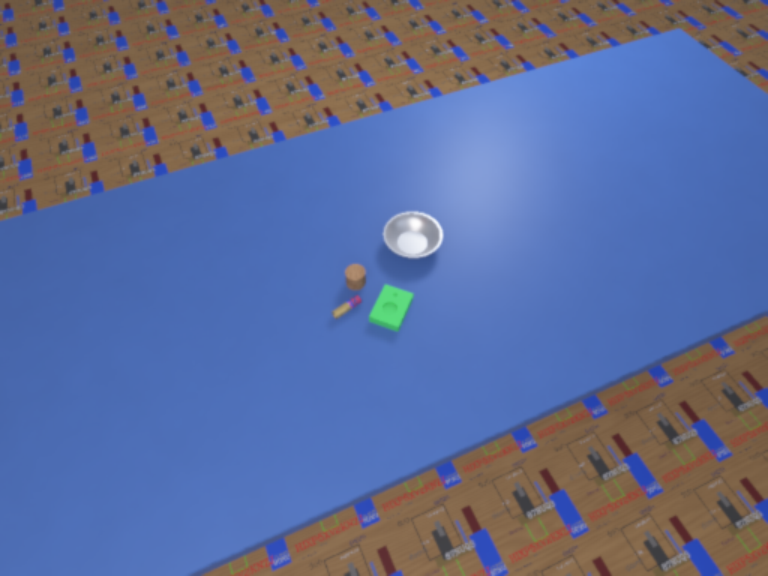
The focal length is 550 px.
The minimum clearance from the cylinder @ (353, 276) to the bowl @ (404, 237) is 2.3 inches.
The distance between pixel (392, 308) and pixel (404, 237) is 5.9 inches.
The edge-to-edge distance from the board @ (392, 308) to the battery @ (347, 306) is 0.9 inches.
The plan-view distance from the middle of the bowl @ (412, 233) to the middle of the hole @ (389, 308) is 5.7 inches.
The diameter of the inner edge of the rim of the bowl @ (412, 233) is 3.6 inches.
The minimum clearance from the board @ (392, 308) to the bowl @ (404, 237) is 2.2 inches.
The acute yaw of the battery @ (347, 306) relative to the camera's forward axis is 50 degrees.
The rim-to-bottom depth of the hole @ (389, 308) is 0.2 inches.
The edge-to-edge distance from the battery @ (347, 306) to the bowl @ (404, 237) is 3.8 inches.
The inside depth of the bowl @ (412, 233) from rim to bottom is 0.9 inches.
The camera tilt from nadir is 34 degrees.
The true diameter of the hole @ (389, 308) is 0.9 inches.
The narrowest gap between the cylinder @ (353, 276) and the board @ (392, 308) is 1.3 inches.
